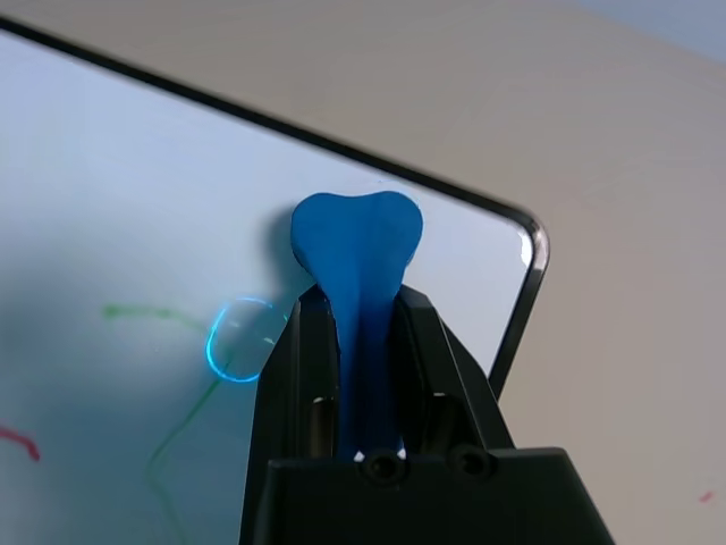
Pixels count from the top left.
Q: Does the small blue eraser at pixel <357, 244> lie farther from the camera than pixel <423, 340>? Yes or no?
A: yes
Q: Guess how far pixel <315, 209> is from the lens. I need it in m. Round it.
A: It's 0.13 m away.
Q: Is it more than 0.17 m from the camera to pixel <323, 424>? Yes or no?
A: no
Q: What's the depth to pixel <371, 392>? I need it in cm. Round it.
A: It's roughly 12 cm from the lens.
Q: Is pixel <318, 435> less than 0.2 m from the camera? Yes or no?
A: yes
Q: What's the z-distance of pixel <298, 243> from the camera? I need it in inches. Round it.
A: 5 in, roughly.
